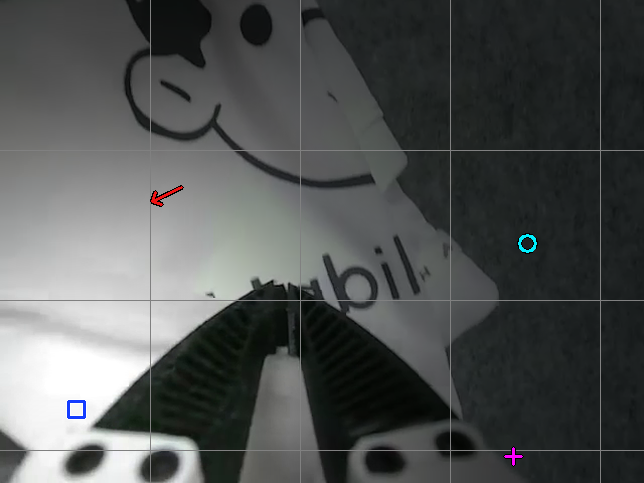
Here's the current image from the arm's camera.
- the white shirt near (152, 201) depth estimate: 139 mm
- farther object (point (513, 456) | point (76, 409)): Point (513, 456)
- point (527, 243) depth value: 185 mm
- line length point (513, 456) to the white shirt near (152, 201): 162 mm
